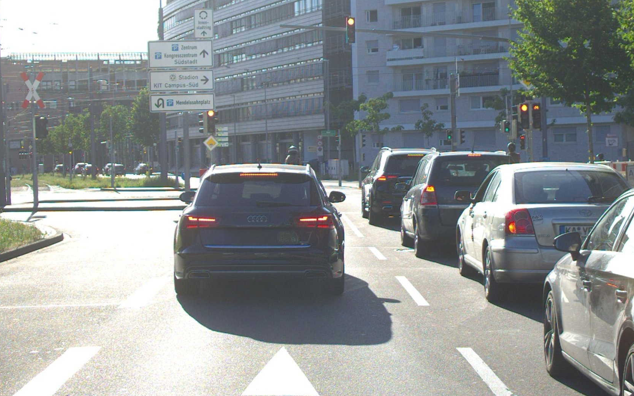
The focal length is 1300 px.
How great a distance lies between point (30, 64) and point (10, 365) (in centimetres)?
3488

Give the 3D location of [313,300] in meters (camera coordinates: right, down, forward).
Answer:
(-0.04, 1.07, 13.60)

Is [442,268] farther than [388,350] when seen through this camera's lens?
Yes

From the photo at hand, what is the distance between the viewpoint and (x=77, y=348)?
10192 mm

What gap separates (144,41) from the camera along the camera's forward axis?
39714 mm

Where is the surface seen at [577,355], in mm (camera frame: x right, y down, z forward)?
(1696, 1020, 8459)

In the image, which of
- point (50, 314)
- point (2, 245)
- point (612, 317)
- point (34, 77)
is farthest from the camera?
point (34, 77)

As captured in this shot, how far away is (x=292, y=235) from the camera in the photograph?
13.1 meters

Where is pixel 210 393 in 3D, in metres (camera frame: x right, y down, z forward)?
(-0.68, 1.25, 8.32)

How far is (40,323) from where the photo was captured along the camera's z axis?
11.8 m

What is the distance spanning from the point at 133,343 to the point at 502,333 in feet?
10.4

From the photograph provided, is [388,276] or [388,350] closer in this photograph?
[388,350]

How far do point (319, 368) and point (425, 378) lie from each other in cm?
78

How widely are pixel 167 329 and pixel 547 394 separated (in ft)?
13.2

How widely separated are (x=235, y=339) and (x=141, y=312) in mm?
1985

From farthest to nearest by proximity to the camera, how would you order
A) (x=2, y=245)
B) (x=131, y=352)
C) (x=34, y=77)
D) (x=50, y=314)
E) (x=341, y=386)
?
(x=34, y=77)
(x=2, y=245)
(x=50, y=314)
(x=131, y=352)
(x=341, y=386)

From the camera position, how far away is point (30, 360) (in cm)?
969

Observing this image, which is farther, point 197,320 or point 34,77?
point 34,77

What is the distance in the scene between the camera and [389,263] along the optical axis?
58.4ft

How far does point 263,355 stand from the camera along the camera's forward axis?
969 centimetres

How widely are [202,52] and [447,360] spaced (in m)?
30.8

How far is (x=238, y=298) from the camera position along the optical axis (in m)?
13.7

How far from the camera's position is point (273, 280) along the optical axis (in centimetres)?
1329
